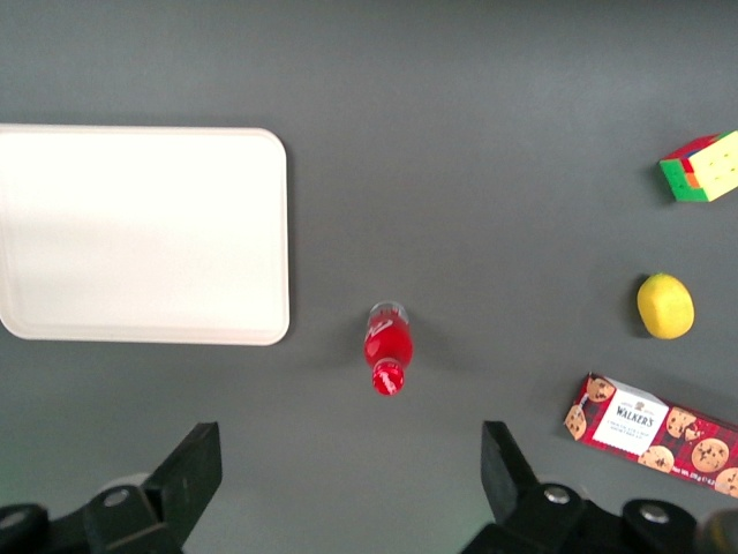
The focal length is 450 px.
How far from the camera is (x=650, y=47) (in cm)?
51.3

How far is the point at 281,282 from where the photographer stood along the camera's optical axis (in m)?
0.568

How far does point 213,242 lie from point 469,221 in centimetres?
32.3

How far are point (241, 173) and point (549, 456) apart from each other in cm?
55.8

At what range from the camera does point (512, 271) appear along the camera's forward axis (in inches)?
22.24

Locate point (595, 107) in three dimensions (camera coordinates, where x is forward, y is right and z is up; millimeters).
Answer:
(527, 264, 203)

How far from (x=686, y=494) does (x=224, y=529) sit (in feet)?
2.177

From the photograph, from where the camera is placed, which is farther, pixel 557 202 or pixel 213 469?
pixel 557 202

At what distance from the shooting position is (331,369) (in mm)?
593

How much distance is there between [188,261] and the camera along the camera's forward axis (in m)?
0.565

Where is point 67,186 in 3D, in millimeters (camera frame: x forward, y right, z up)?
(548, -382, 113)

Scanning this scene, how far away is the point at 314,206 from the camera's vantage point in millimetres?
552

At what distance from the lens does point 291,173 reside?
54.5 cm

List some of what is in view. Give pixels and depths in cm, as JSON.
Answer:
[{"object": "red cookie box", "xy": [652, 421], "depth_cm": 56.0}]

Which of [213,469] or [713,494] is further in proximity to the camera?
[713,494]

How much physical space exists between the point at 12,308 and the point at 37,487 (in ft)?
0.869

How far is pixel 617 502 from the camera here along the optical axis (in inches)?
24.69

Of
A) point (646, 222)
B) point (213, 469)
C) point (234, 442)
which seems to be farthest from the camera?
point (234, 442)
